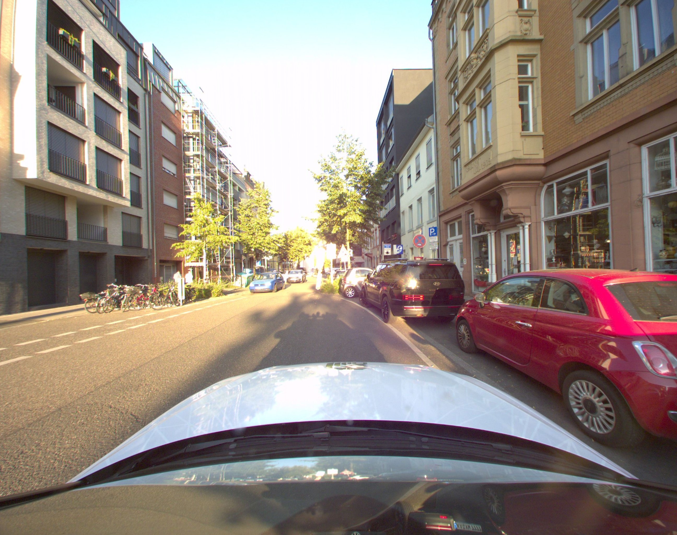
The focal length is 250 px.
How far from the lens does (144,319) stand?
877 centimetres

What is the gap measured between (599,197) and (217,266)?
2784cm

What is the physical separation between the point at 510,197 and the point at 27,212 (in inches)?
785

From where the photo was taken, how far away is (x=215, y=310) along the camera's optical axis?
386 inches

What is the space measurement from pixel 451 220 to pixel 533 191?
5786mm

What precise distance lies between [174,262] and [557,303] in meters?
27.0

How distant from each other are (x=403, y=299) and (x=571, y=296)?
3.57 m

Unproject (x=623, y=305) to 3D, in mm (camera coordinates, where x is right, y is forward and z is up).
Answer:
(2558, 2310, -354)

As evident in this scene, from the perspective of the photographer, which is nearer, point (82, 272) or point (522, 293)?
point (522, 293)

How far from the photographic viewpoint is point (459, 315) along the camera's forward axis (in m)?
4.82

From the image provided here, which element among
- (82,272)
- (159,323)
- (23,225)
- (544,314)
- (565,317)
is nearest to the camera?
(565,317)

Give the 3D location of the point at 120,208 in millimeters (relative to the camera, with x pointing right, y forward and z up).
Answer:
(-14460, 16407, 3678)

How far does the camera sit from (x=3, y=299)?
1046 cm

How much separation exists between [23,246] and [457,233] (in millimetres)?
20404

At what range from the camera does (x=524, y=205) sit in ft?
26.1

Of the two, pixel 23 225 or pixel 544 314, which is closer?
pixel 544 314

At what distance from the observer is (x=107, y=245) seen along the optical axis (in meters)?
15.5

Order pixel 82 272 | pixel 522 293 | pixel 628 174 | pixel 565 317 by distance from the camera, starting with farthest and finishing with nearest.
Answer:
pixel 82 272 → pixel 628 174 → pixel 522 293 → pixel 565 317

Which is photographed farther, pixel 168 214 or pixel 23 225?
pixel 168 214

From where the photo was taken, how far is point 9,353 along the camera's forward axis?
5359 mm

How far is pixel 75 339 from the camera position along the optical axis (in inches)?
249

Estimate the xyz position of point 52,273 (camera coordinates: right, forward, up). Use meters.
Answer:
(-14.79, 12.89, -0.36)

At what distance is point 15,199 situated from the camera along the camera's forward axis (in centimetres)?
1095
